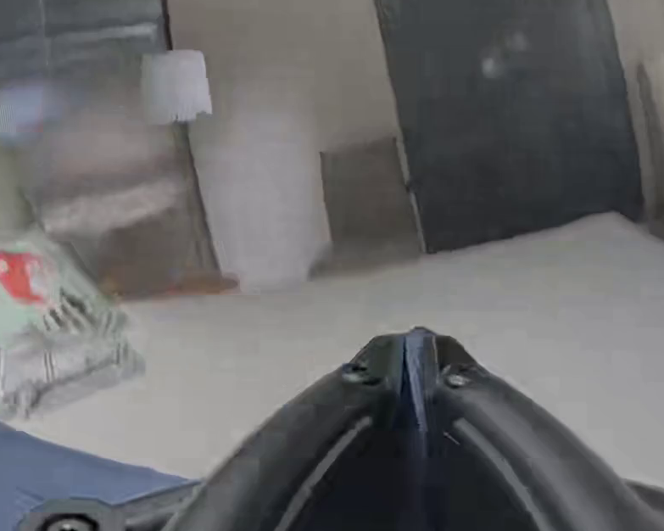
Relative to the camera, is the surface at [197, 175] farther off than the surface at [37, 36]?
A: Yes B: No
A
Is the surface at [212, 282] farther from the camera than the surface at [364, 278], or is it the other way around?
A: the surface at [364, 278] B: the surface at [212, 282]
B
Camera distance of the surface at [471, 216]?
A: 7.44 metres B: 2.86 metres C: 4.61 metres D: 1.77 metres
B
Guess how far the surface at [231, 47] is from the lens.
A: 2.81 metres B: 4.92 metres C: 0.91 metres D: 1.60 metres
A
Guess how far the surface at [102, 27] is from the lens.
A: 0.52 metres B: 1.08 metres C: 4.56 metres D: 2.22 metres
D
